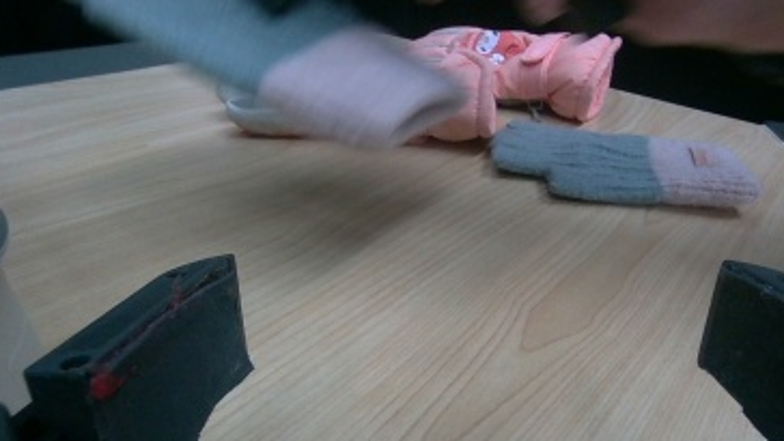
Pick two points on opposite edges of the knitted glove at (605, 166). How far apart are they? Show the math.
Actual size ≈ 15.8 cm
Edge pixels: (491, 153), (758, 185)
Size in the image = √((758 − 491)² + (185 − 153)²) = 269 px
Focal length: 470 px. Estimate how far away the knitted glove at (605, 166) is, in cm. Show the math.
Distance from the camera = focal length × actual size ÷ size in the image = 470 × 15.8 ÷ 269 = 27.6 cm
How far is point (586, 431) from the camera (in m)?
0.15
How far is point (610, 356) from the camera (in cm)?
17.6
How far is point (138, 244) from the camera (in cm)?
21.8
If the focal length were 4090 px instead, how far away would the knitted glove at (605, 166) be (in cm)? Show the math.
Distance from the camera = focal length × actual size ÷ size in the image = 4090 × 15.8 ÷ 269 = 240.2 cm
